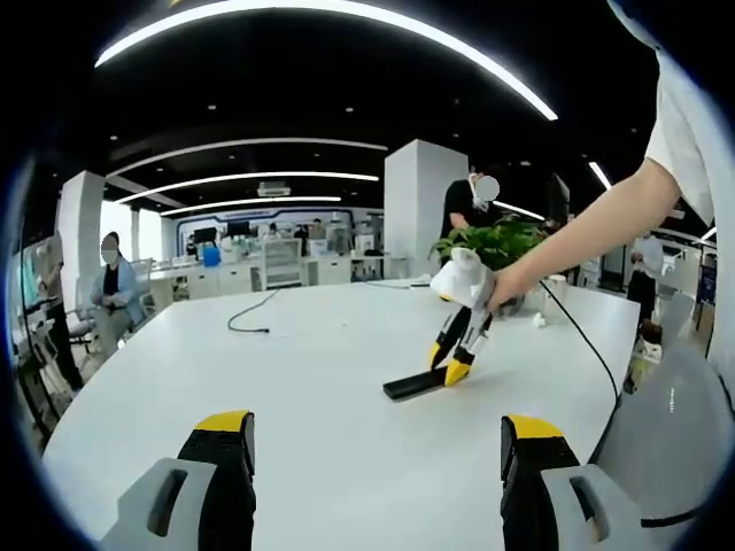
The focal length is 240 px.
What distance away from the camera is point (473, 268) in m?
0.294

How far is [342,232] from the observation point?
347.9cm

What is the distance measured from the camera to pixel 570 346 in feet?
1.488

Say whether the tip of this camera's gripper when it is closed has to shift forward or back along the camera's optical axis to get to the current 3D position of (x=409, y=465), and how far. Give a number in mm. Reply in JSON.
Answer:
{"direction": "forward", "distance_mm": 87}

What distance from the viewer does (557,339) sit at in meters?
0.499

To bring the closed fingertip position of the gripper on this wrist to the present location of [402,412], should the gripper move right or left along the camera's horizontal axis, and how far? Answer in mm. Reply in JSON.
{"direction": "right", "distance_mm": 33}

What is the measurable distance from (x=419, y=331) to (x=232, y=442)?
54.8 cm

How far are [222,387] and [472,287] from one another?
0.419 m

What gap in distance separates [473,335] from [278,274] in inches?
97.42

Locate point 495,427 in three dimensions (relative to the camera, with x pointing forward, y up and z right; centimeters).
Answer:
(25.5, -16.7, 14.8)

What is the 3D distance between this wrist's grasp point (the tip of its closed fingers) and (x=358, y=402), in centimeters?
22.3

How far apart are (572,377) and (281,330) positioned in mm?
667

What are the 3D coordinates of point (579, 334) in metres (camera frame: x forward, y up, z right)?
(0.514, -0.104, 0.568)

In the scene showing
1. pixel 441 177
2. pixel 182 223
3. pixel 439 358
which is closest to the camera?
pixel 439 358

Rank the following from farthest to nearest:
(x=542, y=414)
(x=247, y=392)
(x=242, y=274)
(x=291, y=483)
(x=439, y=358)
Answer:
(x=242, y=274) → (x=439, y=358) → (x=247, y=392) → (x=542, y=414) → (x=291, y=483)

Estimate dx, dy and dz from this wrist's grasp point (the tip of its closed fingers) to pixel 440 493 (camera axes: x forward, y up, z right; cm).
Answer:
(4.7, -13.6, 6.0)

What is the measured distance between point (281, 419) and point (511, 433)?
29.0 centimetres

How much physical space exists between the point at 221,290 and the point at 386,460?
2644mm

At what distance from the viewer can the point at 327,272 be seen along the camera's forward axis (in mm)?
2811

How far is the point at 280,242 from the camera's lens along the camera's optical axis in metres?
2.394

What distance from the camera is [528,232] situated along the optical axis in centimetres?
72.1

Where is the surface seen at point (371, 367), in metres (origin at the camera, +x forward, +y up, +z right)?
(0.422, -0.125, -0.015)

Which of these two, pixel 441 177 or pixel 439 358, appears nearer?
pixel 439 358

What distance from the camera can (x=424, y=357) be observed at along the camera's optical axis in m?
0.458

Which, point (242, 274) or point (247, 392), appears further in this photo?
point (242, 274)

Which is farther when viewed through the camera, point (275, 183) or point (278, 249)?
point (275, 183)

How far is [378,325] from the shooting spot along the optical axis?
0.636 meters
